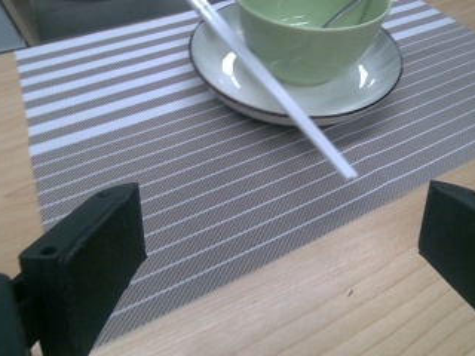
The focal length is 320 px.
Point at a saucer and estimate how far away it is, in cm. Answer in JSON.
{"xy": [330, 100], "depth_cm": 27.0}
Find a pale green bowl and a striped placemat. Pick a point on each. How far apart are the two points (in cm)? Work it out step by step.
Pale green bowl: pixel (306, 52), depth ≈ 23.0 cm
Striped placemat: pixel (247, 196), depth ≈ 22.1 cm
Offset across the image ≈ 11.1 cm
Depth offset = 23.0 − 22.1 = 0.9 cm
Distance = √(offset across the image² + depth offset²) = √(11.1² + 0.9²) = 11.1 cm
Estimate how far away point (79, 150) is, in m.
0.243
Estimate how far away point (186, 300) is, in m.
0.181
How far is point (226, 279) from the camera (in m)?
0.187
